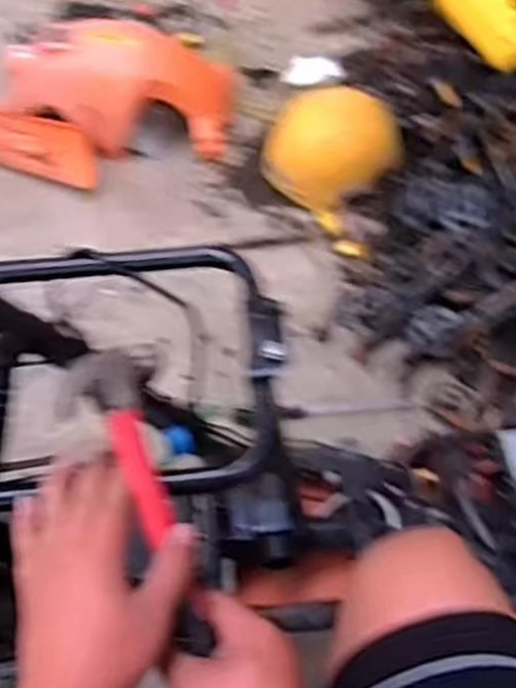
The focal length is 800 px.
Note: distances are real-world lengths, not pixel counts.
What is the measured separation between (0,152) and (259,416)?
4.269ft

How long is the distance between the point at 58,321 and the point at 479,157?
976mm

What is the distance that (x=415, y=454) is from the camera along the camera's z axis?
3.257ft

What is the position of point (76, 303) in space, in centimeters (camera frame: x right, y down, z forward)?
(-30.6, -6.6, 135.8)

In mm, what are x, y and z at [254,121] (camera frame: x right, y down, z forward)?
(-7, -482, 1773)

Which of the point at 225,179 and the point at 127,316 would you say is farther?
the point at 225,179

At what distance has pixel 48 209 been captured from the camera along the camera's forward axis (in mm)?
1668

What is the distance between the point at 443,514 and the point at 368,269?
688mm

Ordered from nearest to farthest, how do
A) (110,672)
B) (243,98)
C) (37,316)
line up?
(110,672) < (37,316) < (243,98)

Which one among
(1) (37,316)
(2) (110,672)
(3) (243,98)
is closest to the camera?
(2) (110,672)

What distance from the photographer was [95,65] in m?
1.64

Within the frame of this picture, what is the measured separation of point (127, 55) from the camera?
1.62 m

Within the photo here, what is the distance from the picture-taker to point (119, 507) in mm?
515

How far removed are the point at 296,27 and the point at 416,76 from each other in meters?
0.52

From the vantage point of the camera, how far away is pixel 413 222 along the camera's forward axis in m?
1.49

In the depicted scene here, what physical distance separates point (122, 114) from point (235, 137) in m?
0.24

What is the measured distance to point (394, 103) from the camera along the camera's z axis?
1674 millimetres

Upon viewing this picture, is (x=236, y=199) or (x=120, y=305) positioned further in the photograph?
(x=236, y=199)

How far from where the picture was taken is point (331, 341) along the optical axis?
4.671ft

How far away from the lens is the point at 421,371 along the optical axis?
1.37 meters

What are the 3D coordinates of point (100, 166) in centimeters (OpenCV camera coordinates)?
(-32.4, -36.2, 167.6)

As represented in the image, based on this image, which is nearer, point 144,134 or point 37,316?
point 37,316

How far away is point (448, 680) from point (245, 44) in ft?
5.94
